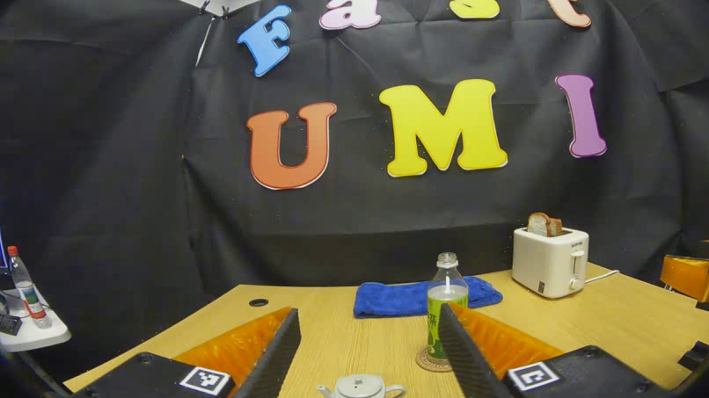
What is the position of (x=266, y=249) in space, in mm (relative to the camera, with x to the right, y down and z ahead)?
(-281, 180, 847)

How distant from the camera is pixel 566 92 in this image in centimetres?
62.2

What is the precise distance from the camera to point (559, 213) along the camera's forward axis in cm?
66.0

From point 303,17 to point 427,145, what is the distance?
0.81 m

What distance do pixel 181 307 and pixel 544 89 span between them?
1446 mm

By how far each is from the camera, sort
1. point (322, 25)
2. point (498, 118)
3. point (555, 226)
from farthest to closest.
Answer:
point (322, 25), point (498, 118), point (555, 226)

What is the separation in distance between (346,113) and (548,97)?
643 millimetres

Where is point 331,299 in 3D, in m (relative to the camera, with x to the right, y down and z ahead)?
(-0.063, 0.303, 0.702)

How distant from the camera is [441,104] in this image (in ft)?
2.46

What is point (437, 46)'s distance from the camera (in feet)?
2.50

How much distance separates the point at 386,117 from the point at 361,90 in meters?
0.14

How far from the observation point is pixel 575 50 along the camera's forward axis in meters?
0.62

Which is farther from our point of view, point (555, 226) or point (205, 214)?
point (205, 214)

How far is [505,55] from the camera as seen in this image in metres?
0.70

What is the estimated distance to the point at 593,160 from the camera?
60.8 centimetres

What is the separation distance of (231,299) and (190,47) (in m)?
1.15

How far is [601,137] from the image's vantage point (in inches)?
23.08

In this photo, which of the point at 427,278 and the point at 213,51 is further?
the point at 213,51

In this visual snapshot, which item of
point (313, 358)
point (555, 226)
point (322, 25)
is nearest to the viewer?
point (313, 358)

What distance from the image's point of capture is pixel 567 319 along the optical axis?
376mm

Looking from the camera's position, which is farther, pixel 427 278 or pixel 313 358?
pixel 427 278

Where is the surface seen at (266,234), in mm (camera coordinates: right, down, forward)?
(-274, 125, 843)

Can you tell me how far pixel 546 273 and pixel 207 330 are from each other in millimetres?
752
